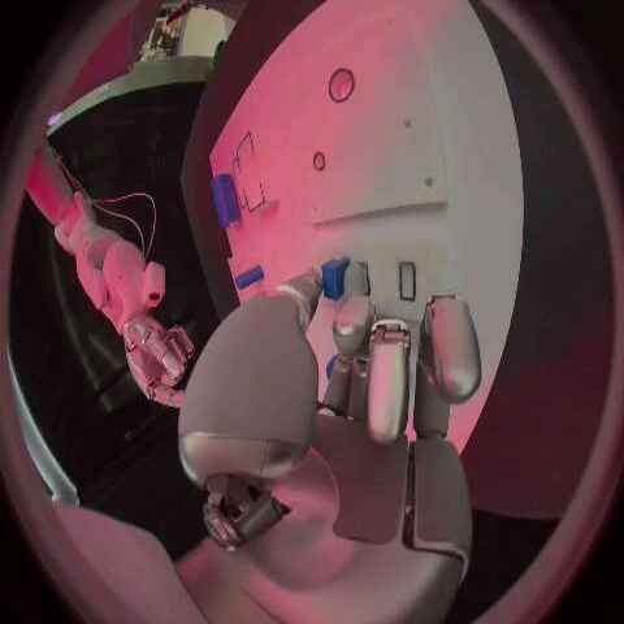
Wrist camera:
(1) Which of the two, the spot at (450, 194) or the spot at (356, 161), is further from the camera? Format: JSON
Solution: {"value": "spot at (356, 161)"}
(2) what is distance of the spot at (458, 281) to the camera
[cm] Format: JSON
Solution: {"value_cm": 9.4}
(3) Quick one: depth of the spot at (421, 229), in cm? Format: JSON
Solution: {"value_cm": 9.9}
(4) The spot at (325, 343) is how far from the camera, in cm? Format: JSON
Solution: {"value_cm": 21.4}
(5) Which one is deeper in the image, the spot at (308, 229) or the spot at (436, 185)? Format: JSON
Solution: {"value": "spot at (308, 229)"}
